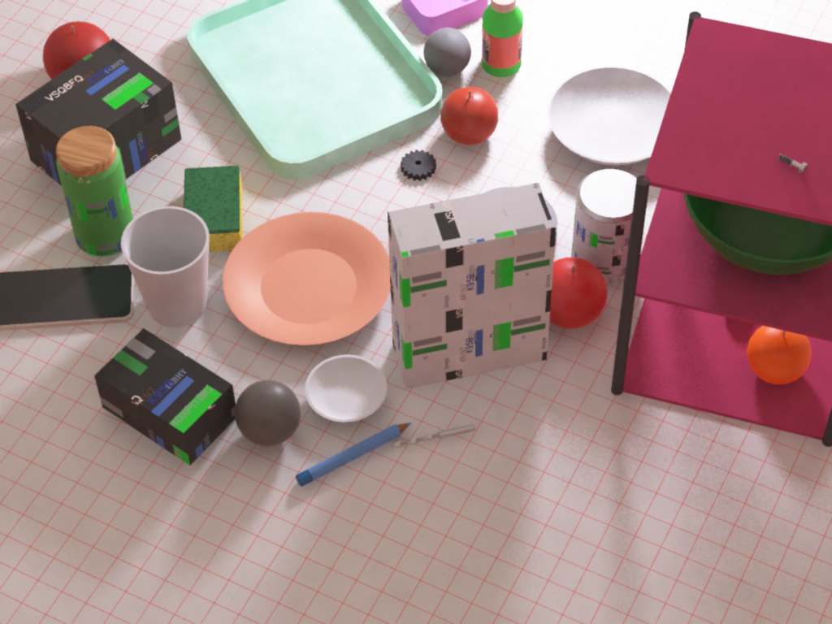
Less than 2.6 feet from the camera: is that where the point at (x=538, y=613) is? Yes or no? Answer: No
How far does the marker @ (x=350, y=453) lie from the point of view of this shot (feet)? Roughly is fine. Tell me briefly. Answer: Depth: 6 feet.
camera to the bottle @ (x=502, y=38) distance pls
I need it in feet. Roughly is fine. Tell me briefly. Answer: Around 7 feet.
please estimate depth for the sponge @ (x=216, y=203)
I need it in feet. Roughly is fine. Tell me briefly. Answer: Maybe 7 feet.
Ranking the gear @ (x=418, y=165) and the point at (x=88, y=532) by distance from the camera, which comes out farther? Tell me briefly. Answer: That would be the gear @ (x=418, y=165).
